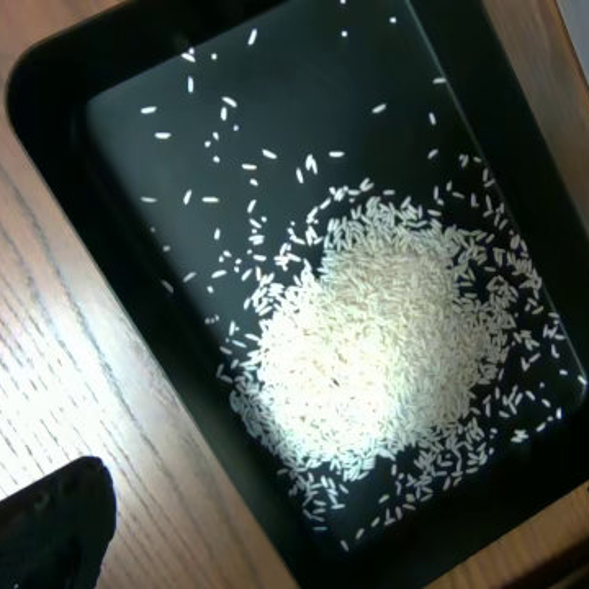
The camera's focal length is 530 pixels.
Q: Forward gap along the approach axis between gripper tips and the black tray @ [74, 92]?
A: approximately 0.161m
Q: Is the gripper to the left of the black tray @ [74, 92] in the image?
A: nope
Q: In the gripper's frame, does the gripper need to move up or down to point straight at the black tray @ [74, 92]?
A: up
